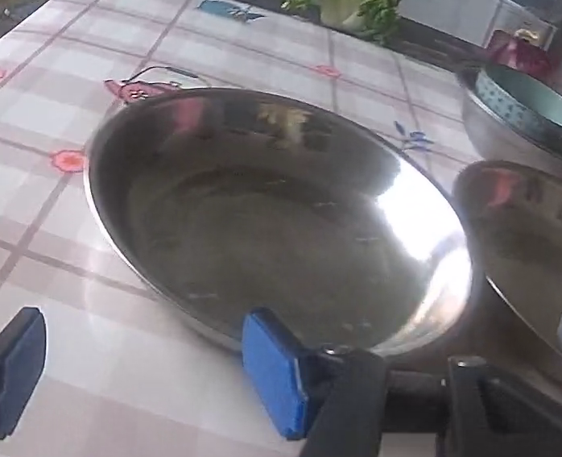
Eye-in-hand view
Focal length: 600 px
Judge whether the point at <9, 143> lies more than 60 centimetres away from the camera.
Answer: no
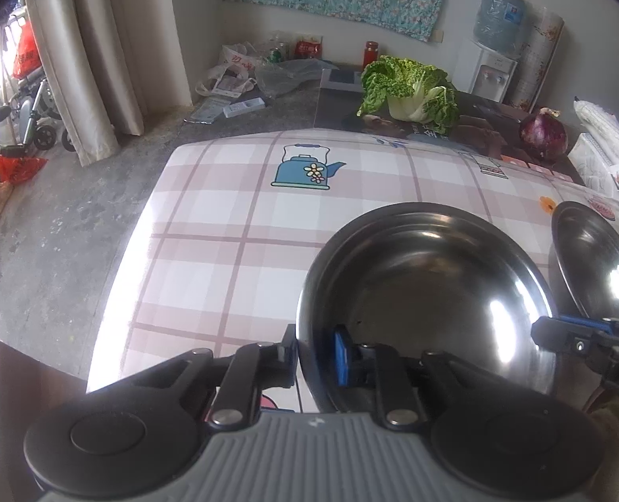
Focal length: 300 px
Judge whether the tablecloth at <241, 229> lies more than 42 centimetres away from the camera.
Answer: no
